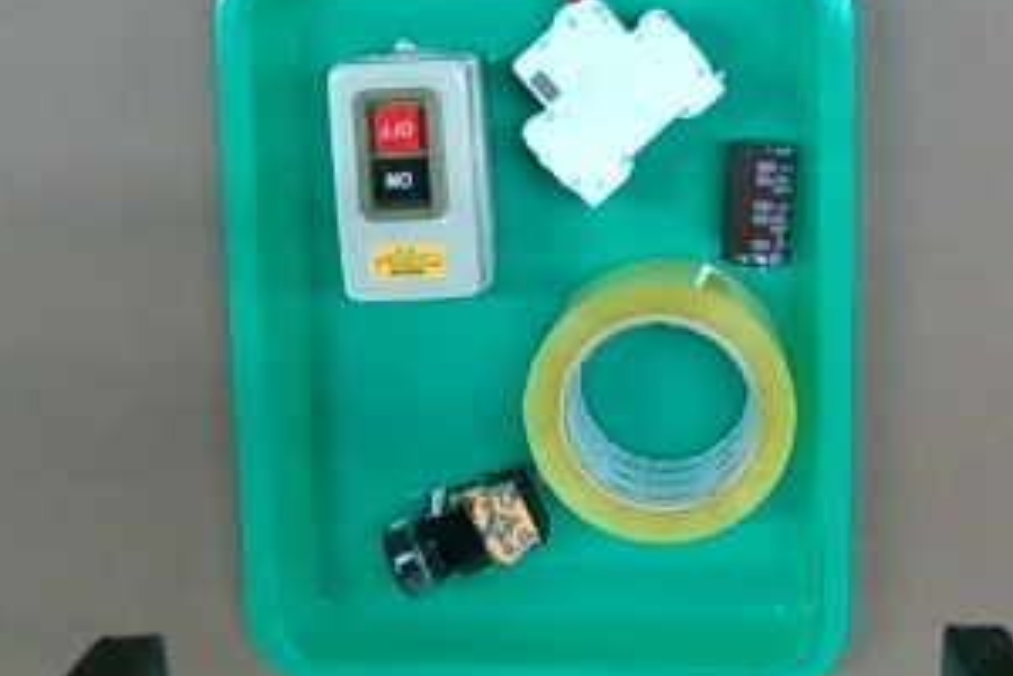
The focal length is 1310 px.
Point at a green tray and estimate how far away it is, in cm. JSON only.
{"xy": [369, 400], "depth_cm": 59.0}
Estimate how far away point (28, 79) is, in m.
0.577
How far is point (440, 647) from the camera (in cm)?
58.5
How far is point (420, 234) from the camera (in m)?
0.527
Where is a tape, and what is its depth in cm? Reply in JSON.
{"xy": [639, 498], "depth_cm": 54.4}
